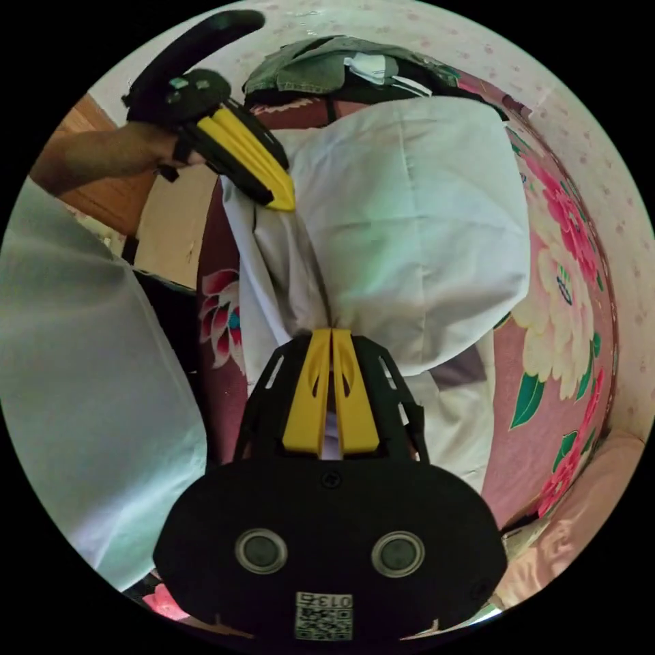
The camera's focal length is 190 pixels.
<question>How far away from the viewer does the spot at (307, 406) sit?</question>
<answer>The camera is 72 mm from the spot at (307, 406).</answer>
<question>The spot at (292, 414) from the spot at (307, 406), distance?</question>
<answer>My estimate is 7 mm.</answer>
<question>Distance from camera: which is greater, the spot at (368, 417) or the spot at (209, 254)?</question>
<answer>The spot at (209, 254), it's more distant.</answer>
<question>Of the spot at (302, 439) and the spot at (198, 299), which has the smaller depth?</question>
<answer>It's the spot at (302, 439).</answer>
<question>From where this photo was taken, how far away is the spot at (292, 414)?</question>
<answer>I'd say 69 mm.</answer>
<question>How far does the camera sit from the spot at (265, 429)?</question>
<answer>Maybe 63 mm.</answer>
